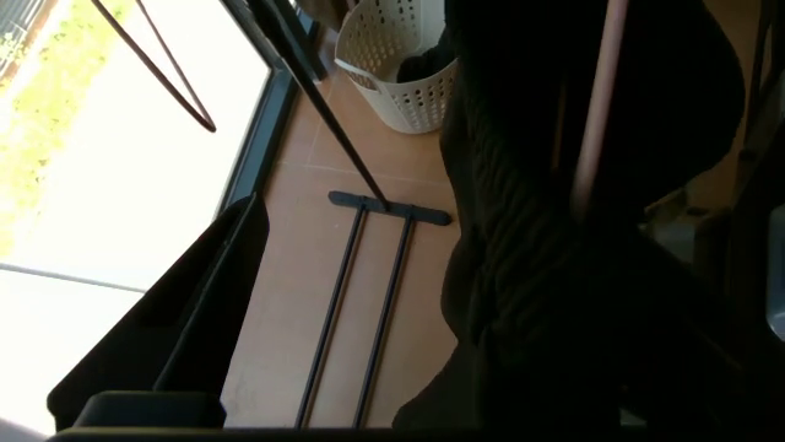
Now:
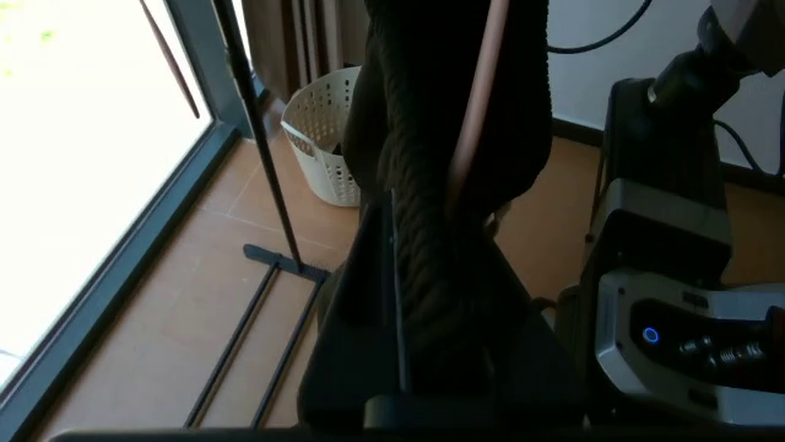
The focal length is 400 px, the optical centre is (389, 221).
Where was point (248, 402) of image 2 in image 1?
[363, 340]
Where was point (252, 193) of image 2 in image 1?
[325, 138]
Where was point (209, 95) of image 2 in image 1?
[259, 42]
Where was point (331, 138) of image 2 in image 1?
[393, 59]
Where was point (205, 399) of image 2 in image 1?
[325, 341]
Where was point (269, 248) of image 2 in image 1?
[352, 192]
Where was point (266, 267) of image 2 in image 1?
[354, 210]
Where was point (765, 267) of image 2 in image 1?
out of view
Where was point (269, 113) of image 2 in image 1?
[324, 46]
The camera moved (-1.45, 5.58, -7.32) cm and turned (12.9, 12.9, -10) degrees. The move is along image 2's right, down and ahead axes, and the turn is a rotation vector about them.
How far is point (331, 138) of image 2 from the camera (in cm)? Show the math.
Same point in image 1: (393, 59)
Lens distortion: small
Corrected for the turn = (393, 59) rotated by (-12.9, -12.9, 10) degrees = (324, 150)
Parallax in y = 150 − 138 = 12 px
Pixels from centre = 150 − 221 = -71 px
Depth = (focal length × move down − pixels from centre × move ahead) / parallax = (400 × 5.58 − (-71) × (-7.32)) / 12 = (2232 − 519.72) / 12 = 1712.28 / 12 = 142.7 cm
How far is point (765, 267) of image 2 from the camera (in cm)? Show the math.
Same point in image 1: out of view, so can't triangulate
Depth ≈ 129.9 cm
